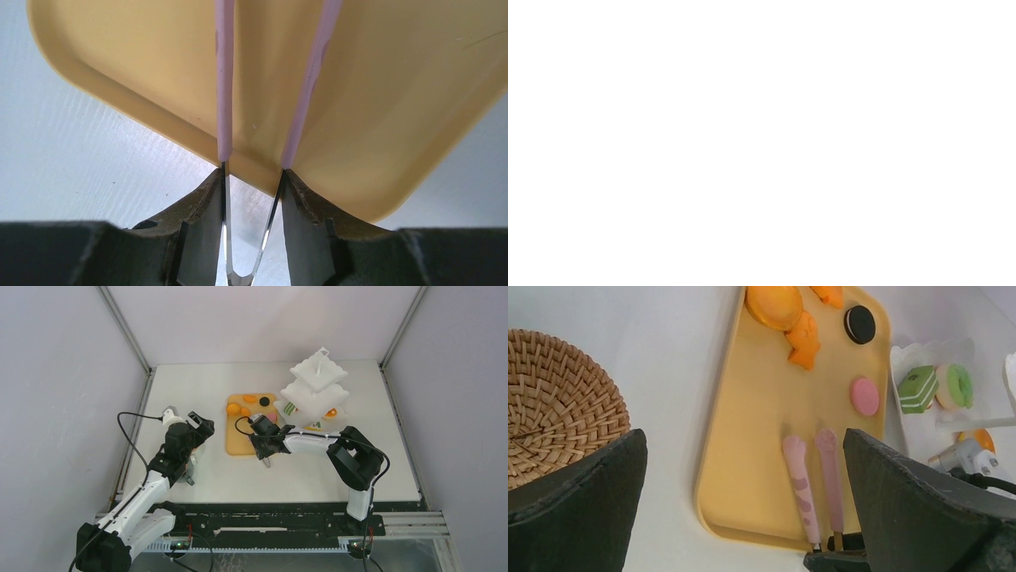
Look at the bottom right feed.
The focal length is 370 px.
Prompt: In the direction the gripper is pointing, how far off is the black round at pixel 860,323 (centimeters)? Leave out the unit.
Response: 26.5

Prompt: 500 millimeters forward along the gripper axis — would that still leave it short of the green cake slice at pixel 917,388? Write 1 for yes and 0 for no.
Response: 0

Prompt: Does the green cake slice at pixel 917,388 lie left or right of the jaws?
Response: right

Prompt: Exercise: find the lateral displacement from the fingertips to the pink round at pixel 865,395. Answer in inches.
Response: right by 5.5

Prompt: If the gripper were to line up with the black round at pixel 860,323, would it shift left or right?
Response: right

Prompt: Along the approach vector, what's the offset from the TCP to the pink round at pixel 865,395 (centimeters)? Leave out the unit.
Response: 19.3

